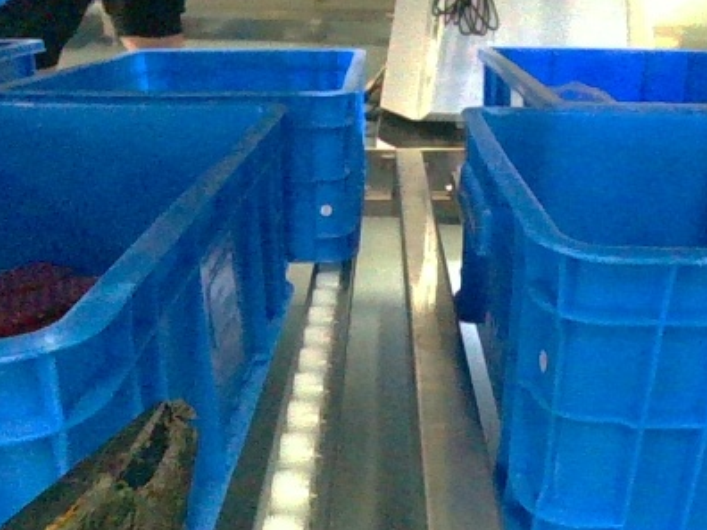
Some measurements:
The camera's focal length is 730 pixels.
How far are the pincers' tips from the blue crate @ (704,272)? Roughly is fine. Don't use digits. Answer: One hundred ninety-four millimetres.
